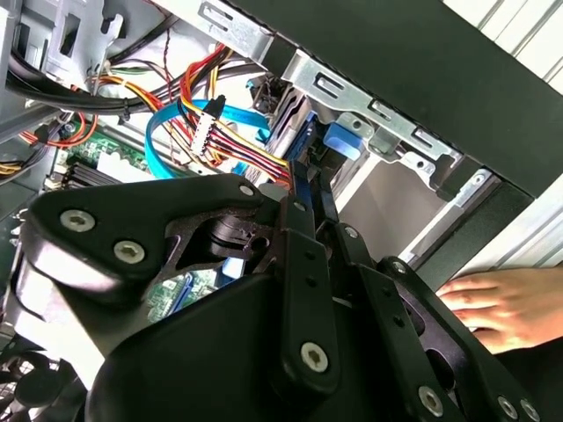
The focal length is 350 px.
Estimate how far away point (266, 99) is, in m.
0.27
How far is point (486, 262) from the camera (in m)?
0.39
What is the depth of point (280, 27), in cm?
12.0
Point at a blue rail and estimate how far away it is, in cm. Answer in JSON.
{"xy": [343, 141], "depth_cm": 15.2}
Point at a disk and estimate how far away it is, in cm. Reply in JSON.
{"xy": [295, 119], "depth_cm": 17.7}
